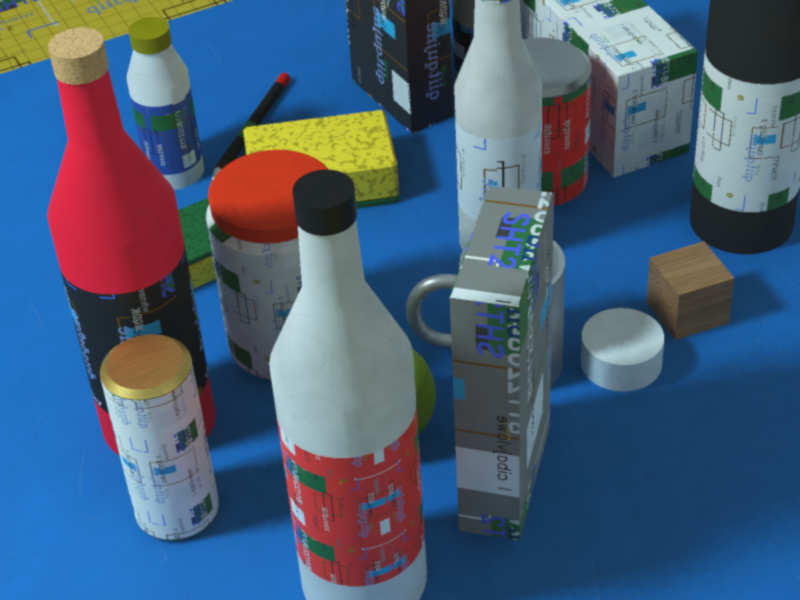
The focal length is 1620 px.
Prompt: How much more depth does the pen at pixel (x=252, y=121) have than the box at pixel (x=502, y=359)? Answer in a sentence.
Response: The pen at pixel (x=252, y=121) is farther by 42.1 centimetres.

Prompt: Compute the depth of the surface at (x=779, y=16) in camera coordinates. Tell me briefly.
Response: Roughly 104.7 centimetres from the viewpoint.

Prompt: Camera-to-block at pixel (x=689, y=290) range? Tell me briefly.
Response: Approximately 109.2 centimetres.

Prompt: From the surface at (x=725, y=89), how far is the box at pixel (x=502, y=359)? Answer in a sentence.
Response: It's about 31.3 centimetres.

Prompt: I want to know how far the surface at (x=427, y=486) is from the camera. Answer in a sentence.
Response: I'd estimate 103.2 centimetres.

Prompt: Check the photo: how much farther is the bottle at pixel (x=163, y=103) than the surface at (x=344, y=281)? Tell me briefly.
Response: 41.2 centimetres farther.

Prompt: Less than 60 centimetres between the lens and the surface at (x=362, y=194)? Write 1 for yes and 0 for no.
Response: 0

